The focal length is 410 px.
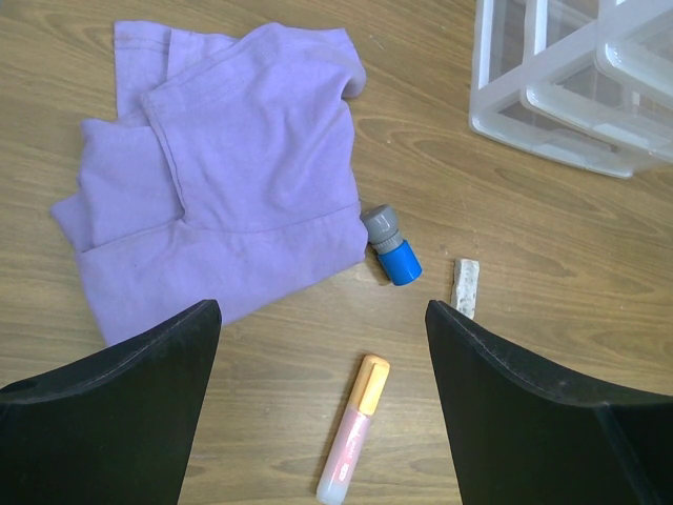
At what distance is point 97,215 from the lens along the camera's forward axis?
0.248 meters

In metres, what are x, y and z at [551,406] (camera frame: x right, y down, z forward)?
(0.033, 0.023, 0.063)

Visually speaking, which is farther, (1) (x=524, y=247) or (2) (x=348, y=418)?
(1) (x=524, y=247)

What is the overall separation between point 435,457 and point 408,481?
33 mm

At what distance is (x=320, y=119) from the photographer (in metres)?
0.288

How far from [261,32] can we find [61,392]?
298 mm

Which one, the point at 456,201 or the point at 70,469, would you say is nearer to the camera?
the point at 70,469

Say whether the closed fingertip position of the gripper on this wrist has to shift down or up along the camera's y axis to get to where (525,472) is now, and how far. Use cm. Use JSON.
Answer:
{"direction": "down", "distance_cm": 2.0}

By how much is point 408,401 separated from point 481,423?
279mm

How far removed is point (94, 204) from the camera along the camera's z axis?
24.9 cm

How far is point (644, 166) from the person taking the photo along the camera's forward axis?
0.442 m

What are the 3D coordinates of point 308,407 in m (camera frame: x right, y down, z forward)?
(-0.024, 0.119, 0.325)

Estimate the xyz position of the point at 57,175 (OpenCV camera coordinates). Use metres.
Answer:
(-0.186, -0.054, 0.269)

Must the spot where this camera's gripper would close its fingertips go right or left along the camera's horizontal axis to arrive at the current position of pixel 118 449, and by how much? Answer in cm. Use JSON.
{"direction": "left", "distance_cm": 3.9}

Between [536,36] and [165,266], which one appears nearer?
[165,266]

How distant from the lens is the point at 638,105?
1.051 feet

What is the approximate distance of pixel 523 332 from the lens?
1.353ft

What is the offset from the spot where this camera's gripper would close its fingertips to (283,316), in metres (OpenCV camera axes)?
(-0.037, 0.027, 0.172)

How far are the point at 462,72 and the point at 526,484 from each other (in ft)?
1.325

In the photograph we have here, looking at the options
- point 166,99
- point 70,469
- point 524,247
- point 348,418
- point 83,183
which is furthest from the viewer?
point 524,247

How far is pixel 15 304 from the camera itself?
0.843 ft

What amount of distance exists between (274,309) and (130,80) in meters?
0.192

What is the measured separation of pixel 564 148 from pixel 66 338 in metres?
0.462

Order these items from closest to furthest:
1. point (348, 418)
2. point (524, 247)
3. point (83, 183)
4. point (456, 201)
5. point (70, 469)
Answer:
point (70, 469) → point (83, 183) → point (348, 418) → point (456, 201) → point (524, 247)

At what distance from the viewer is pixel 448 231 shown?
384 mm

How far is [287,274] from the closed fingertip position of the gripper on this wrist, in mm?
147

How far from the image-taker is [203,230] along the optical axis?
0.268m
